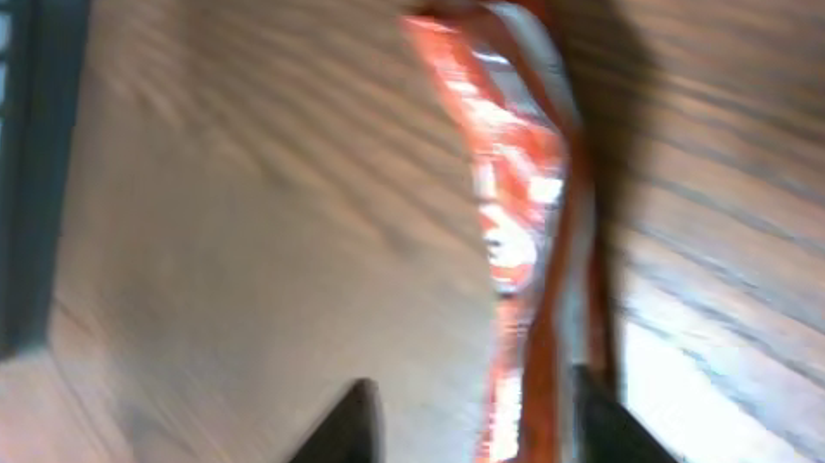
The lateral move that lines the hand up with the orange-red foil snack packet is 0.6 centimeters right.
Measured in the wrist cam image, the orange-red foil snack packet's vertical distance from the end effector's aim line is 5.4 centimeters up.
